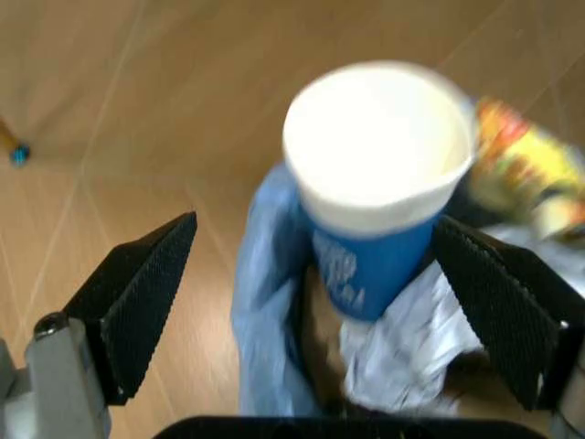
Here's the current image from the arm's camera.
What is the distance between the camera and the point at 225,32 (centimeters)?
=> Depth: 59.4 centimeters.
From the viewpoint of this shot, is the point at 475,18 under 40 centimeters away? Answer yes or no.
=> No.
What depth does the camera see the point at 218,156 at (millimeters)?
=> I'd say 507 millimeters.
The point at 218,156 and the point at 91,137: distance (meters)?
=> About 0.249 meters apart.
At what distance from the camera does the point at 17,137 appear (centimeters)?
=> Approximately 55.5 centimeters.
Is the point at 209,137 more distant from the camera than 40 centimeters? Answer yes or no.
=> Yes.
